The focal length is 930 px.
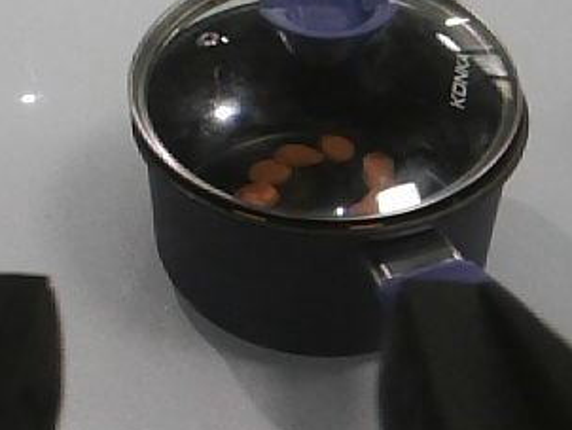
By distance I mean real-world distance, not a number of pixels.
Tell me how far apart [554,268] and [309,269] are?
0.148 metres

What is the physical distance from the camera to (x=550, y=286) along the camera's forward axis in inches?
17.71

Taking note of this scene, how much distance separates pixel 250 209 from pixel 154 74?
0.098 metres

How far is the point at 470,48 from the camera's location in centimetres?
41.6

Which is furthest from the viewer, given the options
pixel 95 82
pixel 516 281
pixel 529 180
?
pixel 95 82

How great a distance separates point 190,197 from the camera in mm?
363

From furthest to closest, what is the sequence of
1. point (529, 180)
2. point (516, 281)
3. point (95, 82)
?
1. point (95, 82)
2. point (529, 180)
3. point (516, 281)

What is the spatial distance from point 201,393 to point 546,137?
25.0 cm

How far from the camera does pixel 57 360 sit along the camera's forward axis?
110 millimetres

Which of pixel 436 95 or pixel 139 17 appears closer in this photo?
pixel 436 95

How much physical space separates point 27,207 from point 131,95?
116 mm

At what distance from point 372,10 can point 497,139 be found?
0.073 m

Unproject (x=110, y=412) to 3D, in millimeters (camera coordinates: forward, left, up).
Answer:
(396, 74, -82)

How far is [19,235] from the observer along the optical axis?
1.530 ft

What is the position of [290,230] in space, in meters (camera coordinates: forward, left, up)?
(0.352, -0.002, -0.006)

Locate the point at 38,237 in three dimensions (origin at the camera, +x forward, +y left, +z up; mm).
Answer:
(465, 125, -12)

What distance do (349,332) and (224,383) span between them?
0.058 meters

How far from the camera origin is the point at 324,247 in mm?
357

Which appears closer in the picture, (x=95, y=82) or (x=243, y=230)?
(x=243, y=230)

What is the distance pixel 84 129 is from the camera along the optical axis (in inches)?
20.74

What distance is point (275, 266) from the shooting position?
0.371 metres

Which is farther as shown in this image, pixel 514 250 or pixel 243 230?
pixel 514 250

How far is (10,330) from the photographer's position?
9.8 centimetres
